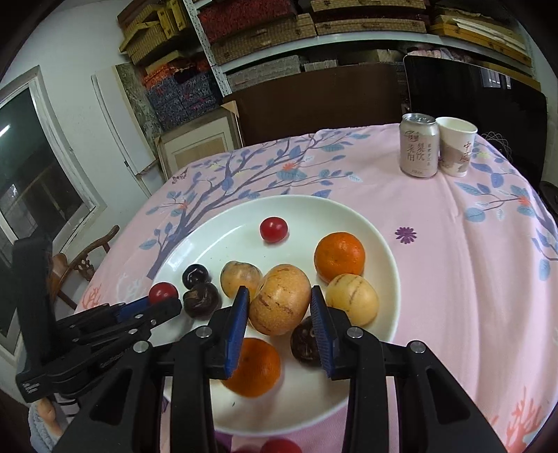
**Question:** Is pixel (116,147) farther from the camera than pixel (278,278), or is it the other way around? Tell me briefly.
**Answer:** Pixel (116,147), I'd say.

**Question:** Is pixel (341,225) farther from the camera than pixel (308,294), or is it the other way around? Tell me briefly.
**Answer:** Pixel (341,225), I'd say.

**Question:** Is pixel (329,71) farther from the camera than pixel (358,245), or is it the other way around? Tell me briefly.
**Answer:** Pixel (329,71), I'd say.

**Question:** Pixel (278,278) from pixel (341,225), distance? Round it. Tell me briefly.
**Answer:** Estimated: 12 cm.

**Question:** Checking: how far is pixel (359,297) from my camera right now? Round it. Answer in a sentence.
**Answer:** It's about 13 cm away.

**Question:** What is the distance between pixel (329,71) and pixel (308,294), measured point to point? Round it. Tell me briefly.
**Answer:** 103 cm or so.

